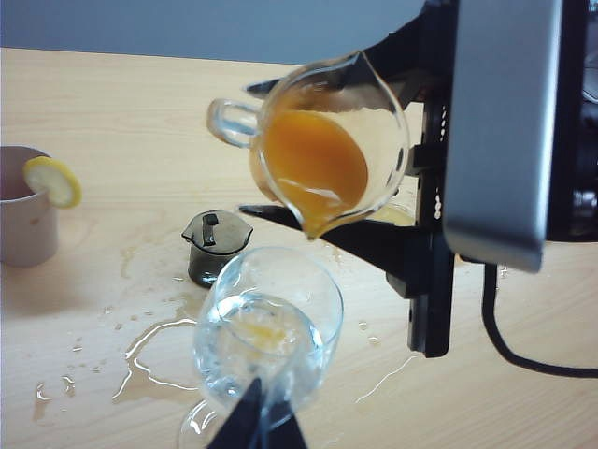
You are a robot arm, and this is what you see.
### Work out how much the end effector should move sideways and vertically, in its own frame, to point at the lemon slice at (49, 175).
left by 0.200 m and down by 0.051 m

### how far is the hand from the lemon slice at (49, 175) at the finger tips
0.325 m

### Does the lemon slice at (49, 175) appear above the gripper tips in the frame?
yes

